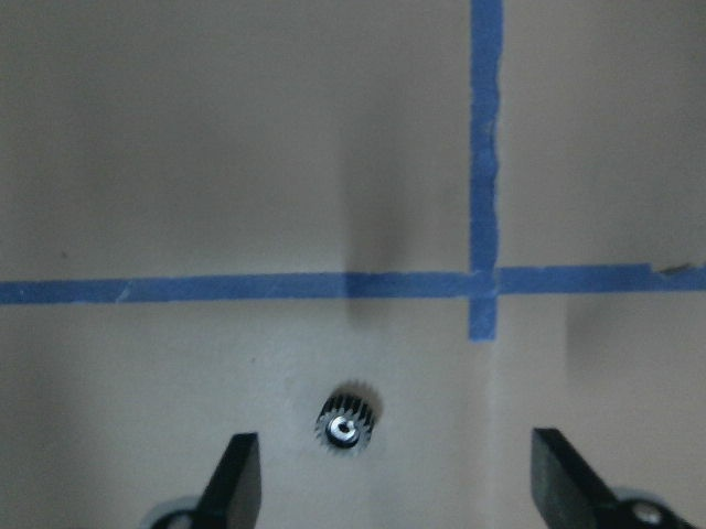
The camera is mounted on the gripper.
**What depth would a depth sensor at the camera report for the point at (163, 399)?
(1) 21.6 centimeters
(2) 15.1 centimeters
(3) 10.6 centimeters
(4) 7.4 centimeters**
1

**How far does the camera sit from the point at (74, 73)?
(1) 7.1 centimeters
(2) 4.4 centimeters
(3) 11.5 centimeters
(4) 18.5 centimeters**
4

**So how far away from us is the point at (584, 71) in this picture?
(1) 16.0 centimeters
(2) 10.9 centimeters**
1

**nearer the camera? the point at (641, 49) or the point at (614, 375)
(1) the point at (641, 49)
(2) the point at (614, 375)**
1

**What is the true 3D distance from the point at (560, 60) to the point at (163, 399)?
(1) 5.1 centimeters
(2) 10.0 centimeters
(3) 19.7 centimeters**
3

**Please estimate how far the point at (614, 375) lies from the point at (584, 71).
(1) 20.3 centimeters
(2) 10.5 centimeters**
2

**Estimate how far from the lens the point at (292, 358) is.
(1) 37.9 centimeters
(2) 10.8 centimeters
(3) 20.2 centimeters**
3

